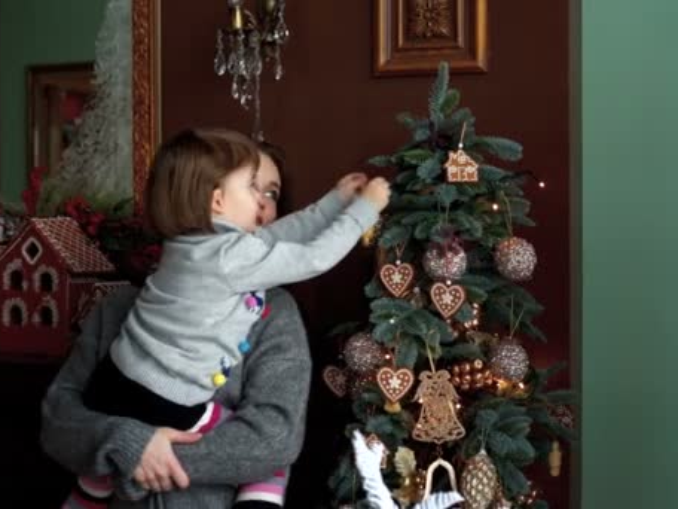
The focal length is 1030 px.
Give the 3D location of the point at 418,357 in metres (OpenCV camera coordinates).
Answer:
(0.17, 0.23, 2.25)

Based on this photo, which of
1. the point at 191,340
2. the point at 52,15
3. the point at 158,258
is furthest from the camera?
the point at 52,15

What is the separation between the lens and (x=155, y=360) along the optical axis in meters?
2.06

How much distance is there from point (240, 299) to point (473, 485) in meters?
0.62

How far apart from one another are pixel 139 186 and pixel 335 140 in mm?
648

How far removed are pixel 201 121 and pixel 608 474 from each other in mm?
1597

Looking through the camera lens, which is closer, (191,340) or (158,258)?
(191,340)

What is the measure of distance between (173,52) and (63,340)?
980 mm

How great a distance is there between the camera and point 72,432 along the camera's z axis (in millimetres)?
2113

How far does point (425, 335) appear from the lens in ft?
7.12

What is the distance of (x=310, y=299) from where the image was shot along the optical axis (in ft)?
9.86

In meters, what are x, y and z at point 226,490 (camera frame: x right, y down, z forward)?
(-0.23, 0.49, 2.14)

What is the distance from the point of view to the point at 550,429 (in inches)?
92.0

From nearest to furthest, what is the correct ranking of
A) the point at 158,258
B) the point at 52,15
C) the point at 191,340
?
1. the point at 191,340
2. the point at 158,258
3. the point at 52,15

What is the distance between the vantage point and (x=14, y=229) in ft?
10.4

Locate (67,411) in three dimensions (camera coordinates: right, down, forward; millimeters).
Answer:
(-567, 328, 2155)

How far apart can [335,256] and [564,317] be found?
92 centimetres

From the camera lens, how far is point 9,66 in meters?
3.31

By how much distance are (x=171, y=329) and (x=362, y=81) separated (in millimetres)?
1193

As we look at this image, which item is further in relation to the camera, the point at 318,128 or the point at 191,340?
the point at 318,128

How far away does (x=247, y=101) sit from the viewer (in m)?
3.10

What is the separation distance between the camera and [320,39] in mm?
3005
